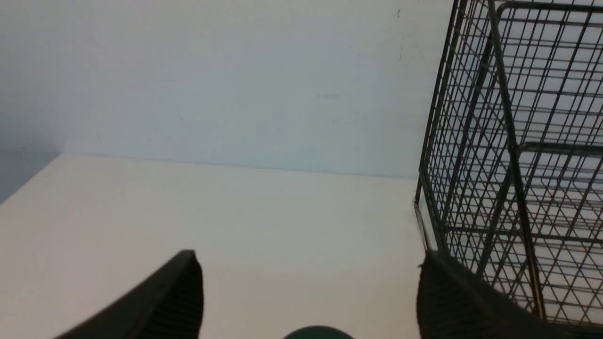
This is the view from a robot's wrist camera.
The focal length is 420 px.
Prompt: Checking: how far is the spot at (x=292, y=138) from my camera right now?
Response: 43.3 cm

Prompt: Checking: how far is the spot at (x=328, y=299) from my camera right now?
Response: 30.4 cm

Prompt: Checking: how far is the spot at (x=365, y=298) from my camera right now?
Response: 30.7 cm

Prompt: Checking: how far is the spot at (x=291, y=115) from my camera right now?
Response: 42.0 cm

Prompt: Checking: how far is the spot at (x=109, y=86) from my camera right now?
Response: 41.9 cm

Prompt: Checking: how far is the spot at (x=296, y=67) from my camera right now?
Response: 39.4 cm

